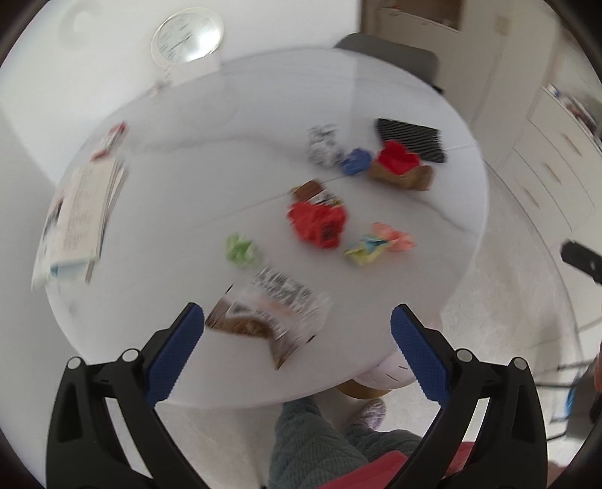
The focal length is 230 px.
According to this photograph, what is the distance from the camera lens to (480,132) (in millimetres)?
1273

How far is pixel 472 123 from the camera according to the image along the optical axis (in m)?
1.313

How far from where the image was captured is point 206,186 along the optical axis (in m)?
0.339

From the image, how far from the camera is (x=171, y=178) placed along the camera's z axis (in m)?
0.358

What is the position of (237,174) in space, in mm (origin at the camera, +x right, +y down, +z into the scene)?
(-94, -111, 347)

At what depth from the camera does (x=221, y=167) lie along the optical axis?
14.09 inches

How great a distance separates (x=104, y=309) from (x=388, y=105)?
0.690m

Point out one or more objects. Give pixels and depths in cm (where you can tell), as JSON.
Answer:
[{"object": "green wad", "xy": [241, 247], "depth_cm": 25.8}, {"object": "clear printed wrapper", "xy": [271, 312]}, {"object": "red wad", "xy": [316, 222], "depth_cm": 24.9}]

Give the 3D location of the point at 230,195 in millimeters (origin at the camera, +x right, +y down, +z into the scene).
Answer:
(-97, -74, 327)

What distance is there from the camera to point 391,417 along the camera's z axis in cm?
72.8

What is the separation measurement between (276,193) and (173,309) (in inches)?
8.24

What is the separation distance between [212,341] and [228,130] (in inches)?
15.13

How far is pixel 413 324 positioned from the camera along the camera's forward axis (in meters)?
0.086

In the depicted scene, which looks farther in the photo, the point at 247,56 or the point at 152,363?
the point at 247,56

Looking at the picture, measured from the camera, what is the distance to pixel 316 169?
34.2cm

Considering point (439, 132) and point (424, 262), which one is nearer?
point (424, 262)

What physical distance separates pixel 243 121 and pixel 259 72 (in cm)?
32.9

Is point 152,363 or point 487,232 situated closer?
point 152,363
